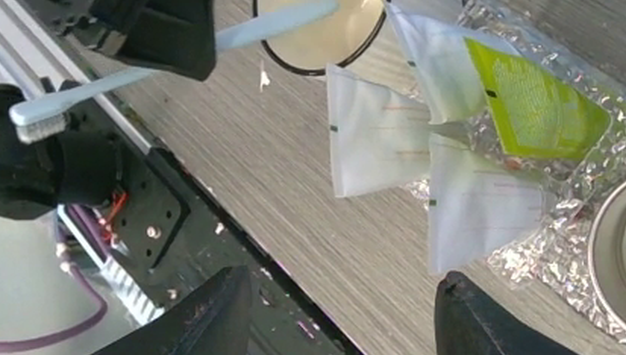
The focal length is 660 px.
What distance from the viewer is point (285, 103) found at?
18.84 inches

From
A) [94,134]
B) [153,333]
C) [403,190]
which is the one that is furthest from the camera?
[94,134]

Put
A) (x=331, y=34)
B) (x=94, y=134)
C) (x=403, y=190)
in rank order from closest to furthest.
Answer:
(x=331, y=34), (x=403, y=190), (x=94, y=134)

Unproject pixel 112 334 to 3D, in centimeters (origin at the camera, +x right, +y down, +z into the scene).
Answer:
(-17.6, 13.9, 58.5)

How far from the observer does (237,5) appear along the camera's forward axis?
0.51 m

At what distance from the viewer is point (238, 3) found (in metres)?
0.51

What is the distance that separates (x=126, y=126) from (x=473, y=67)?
40.9 cm

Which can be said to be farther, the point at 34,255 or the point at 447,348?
the point at 34,255

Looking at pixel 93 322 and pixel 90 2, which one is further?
pixel 93 322

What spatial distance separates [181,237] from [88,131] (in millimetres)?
131

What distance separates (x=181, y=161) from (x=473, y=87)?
348 millimetres

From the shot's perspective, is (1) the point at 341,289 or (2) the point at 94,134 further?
(2) the point at 94,134

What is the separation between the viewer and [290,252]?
47.4 centimetres

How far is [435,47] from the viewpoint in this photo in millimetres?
245

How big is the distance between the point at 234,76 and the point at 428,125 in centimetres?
26.1

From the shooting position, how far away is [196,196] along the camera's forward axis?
1.743 ft

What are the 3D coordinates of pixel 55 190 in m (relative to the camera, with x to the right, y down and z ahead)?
(-0.197, 0.010, 0.516)

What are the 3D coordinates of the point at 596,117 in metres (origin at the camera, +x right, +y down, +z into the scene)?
(0.119, -0.025, 0.269)

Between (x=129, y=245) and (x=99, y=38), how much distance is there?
358 mm

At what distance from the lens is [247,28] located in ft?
1.11

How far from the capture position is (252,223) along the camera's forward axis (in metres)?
0.50

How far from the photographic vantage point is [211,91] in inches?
20.66

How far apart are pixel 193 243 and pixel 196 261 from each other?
1.5 centimetres
